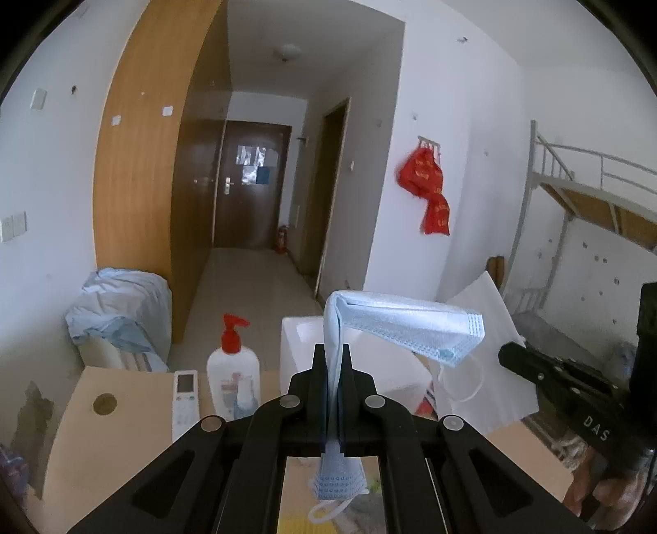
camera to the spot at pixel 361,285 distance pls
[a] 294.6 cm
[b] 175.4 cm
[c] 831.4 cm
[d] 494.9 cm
b
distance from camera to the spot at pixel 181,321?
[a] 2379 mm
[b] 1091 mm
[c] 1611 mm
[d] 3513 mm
c
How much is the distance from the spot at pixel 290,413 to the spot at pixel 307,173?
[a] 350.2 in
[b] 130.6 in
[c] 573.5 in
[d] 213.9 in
b
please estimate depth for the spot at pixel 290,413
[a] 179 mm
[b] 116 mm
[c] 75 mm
c
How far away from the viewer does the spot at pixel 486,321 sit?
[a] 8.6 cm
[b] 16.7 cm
b
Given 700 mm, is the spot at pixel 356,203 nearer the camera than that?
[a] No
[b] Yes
a
